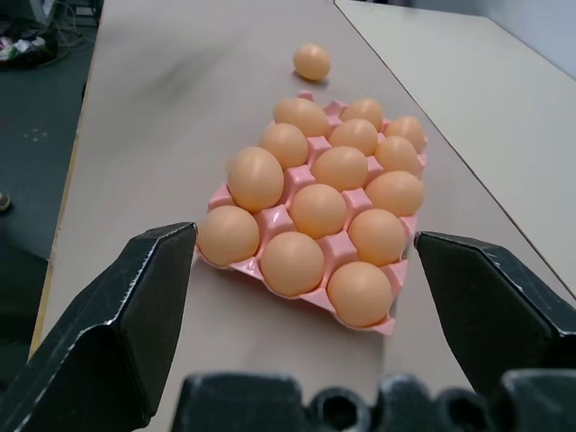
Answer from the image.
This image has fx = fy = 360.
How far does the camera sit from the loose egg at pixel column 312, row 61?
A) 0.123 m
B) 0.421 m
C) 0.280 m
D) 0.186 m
B)

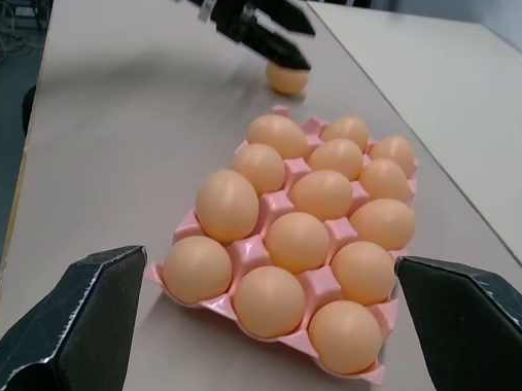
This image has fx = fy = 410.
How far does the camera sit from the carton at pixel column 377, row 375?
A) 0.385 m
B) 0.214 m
B)

